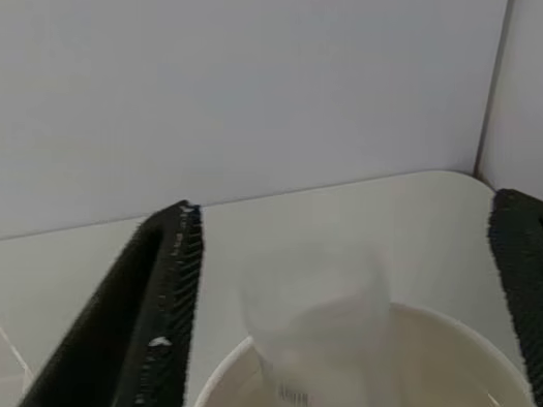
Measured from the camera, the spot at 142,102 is 27.5 centimeters away.
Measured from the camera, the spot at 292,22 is 26.2 centimeters away.
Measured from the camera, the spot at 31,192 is 29.6 centimeters away.
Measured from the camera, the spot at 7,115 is 26.9 centimeters away.
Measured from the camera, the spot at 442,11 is 26.8 centimeters away.
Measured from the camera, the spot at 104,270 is 29.8 centimeters away.
